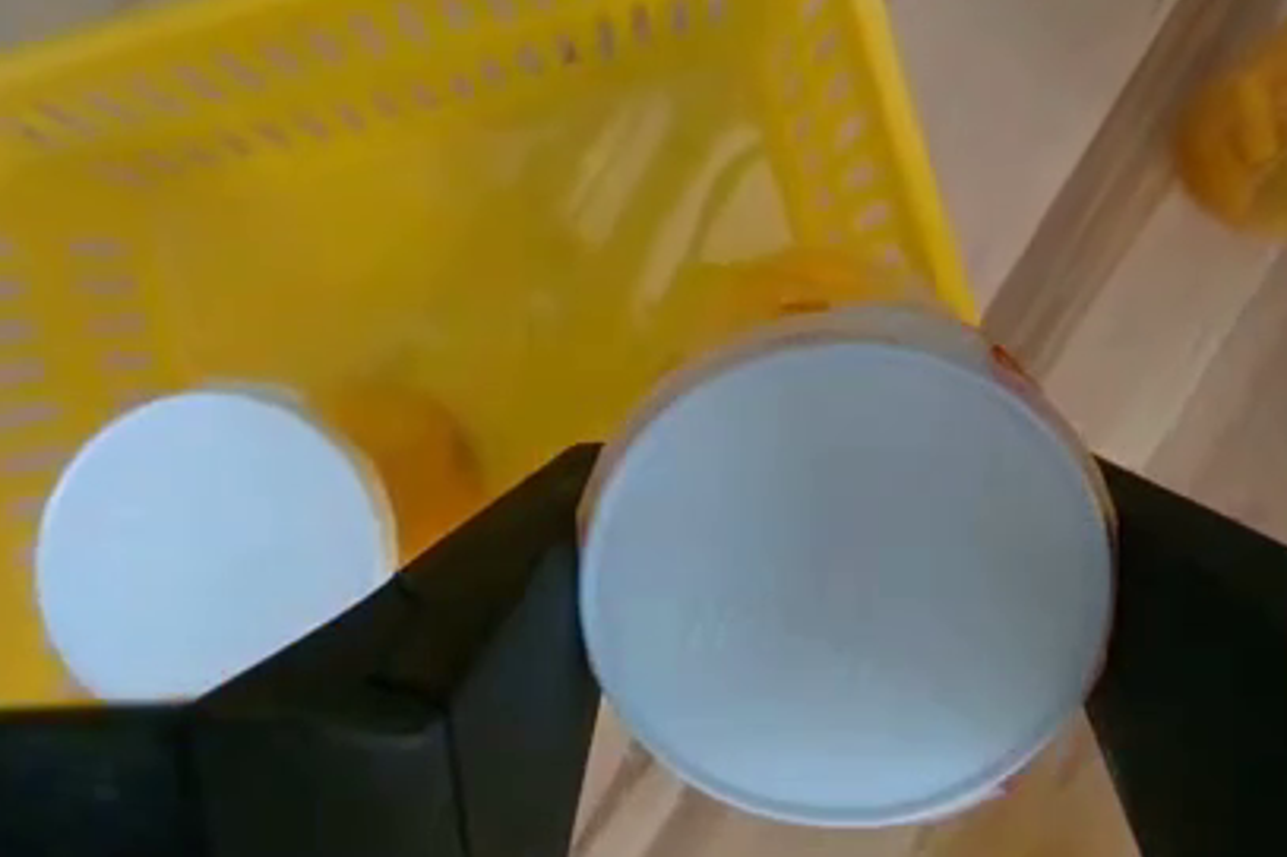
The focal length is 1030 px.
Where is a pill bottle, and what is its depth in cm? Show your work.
Position in the image: (845, 577)
Endpoints: (657, 762), (1033, 386)
Size in pixels = √((1033 - 657)² + (762 - 386)²) = 532 px
Actual size ≈ 4.6 cm
Distance = focal length · actual size / size in pixels = 1030 · 4.6 / 532 = 8.9 cm
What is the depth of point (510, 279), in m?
0.200
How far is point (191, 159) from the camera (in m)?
0.184
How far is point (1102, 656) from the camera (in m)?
0.088
